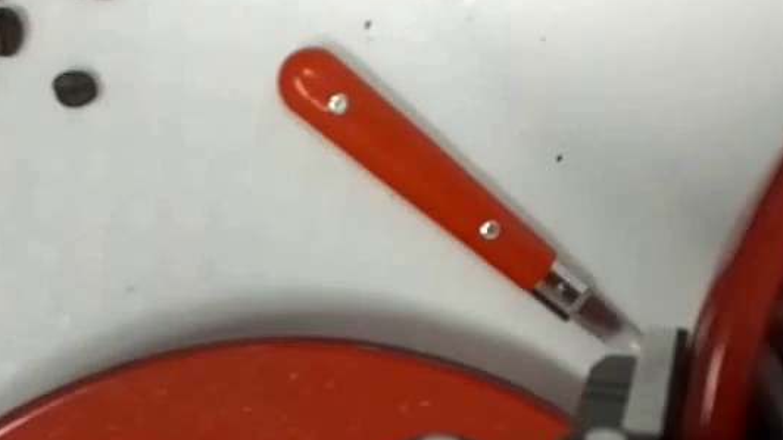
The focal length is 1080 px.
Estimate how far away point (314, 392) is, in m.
0.268
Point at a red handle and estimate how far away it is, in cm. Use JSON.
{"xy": [327, 90], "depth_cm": 26.5}
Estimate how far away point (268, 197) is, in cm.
27.9
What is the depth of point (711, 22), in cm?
29.1
